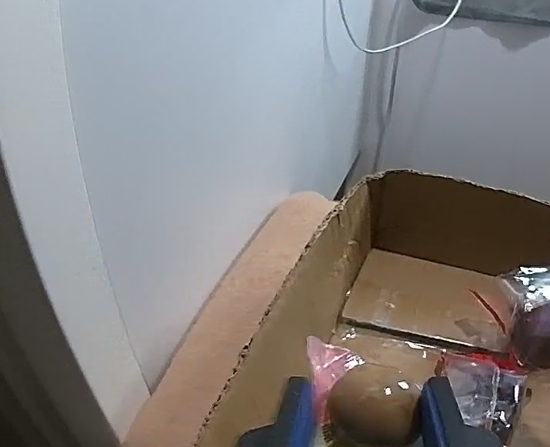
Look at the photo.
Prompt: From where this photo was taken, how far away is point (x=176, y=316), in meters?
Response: 0.273 m

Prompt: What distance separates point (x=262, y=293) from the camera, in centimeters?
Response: 30.9 cm

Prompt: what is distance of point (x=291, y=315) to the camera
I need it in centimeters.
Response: 20.8 cm

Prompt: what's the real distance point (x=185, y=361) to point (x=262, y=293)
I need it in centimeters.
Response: 7.3 cm

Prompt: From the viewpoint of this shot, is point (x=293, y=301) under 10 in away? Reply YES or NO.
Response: YES

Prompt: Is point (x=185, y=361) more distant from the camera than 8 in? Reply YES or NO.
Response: YES

